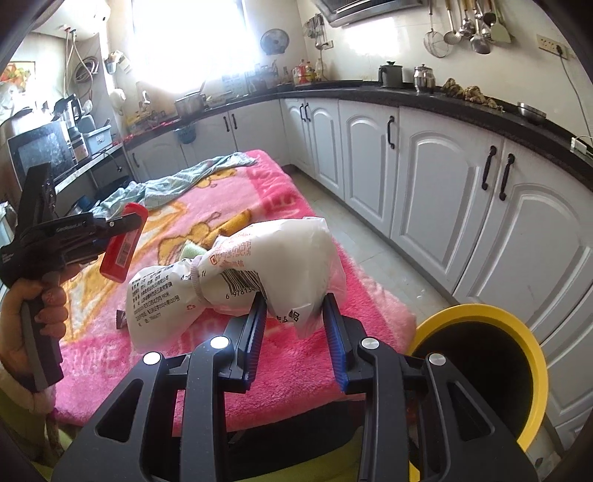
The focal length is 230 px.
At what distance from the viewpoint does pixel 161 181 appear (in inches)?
25.30

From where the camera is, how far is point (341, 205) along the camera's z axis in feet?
4.698

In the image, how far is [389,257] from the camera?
1.036 metres

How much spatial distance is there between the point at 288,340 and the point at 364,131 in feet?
2.990

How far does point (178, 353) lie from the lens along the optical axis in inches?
8.57

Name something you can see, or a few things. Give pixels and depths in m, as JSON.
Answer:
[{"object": "yellow-rimmed bin", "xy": [481, 315], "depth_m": 0.236}, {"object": "table", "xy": [315, 356], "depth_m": 0.204}, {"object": "white plastic bag", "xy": [259, 267], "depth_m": 0.108}]

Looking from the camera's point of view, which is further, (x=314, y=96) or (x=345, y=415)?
(x=314, y=96)

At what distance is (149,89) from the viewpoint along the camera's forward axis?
54.77 inches

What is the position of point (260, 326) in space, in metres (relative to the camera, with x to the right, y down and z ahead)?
(-0.016, 0.037, 0.097)

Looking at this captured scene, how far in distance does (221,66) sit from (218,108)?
681 mm

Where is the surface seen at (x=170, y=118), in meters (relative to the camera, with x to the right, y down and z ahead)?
(-1.096, -1.101, 1.560)

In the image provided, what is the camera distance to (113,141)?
1.165m

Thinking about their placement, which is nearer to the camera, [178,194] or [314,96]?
[178,194]

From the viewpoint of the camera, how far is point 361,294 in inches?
9.88

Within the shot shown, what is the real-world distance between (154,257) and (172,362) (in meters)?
0.370

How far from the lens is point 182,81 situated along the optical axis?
149.4 cm

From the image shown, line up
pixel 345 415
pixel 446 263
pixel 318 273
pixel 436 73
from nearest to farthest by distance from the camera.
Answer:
pixel 318 273 < pixel 345 415 < pixel 446 263 < pixel 436 73
